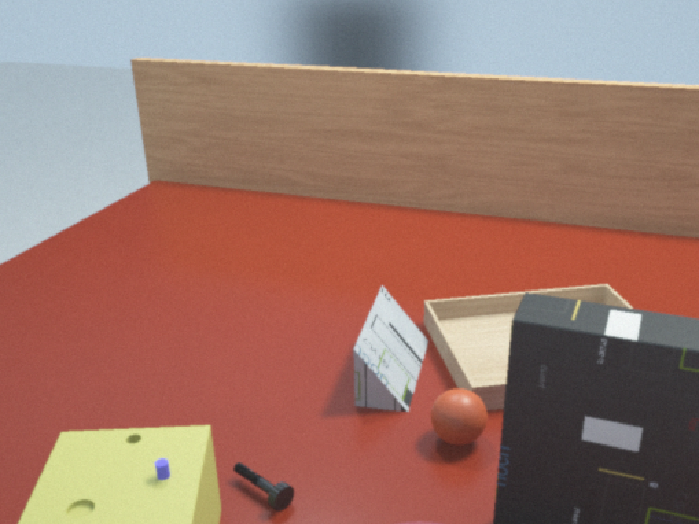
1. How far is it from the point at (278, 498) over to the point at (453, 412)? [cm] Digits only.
14.3
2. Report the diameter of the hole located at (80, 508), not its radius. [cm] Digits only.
1.5
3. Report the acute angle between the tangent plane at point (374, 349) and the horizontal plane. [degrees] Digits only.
51
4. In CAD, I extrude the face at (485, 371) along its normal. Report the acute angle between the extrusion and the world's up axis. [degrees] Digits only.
0
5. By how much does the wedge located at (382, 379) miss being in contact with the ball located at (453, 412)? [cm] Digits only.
3.5
